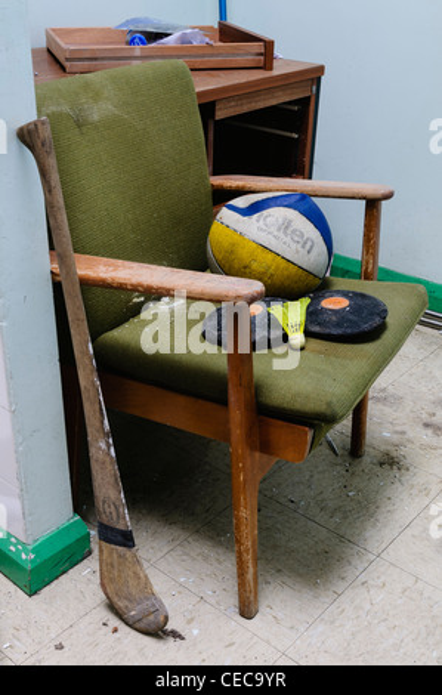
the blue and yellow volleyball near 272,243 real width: 0.22 m
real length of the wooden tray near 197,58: 0.47 m
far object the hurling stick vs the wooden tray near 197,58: the wooden tray
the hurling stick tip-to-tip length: 0.84 m
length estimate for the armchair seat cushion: 0.49 m
